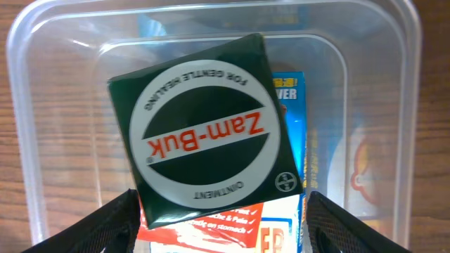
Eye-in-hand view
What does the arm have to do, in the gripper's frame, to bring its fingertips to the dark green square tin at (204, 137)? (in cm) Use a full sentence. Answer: My fingers reach the dark green square tin at (204, 137) once I move 0.7 centimeters to the left, 3.1 centimeters up and 0.5 centimeters forward.
